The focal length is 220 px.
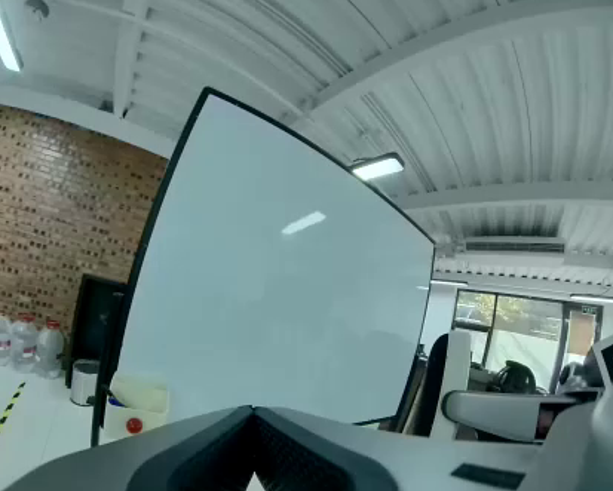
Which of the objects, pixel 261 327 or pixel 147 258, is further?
pixel 261 327

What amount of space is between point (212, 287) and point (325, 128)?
7.173 ft

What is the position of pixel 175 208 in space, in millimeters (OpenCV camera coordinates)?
(-285, -93, 451)

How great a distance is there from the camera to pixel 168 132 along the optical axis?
2272 millimetres

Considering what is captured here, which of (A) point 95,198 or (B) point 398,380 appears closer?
(B) point 398,380

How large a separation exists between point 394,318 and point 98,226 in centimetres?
256.9

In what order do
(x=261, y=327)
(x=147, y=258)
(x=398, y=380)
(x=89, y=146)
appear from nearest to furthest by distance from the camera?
(x=147, y=258) < (x=261, y=327) < (x=398, y=380) < (x=89, y=146)

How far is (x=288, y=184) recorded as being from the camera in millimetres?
660

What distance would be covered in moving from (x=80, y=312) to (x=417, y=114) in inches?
131.32

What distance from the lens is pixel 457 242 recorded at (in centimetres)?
361.5

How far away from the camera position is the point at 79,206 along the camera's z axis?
5.029ft

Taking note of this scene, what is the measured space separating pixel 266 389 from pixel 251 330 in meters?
0.185

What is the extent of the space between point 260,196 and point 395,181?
2.604 meters

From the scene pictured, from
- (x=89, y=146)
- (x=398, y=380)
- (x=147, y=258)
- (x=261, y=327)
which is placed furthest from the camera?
(x=89, y=146)

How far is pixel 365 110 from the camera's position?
1.914 metres

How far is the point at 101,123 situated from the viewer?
1.704 meters

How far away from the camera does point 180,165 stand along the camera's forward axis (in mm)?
470

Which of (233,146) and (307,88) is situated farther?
(307,88)

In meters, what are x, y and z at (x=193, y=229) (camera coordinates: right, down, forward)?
(-0.252, -0.044, 0.471)

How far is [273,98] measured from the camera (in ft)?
6.375

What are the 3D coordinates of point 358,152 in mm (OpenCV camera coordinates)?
(573, -1009, 2451)

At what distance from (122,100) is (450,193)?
3.705m

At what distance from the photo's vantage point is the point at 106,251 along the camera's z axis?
1.690 m
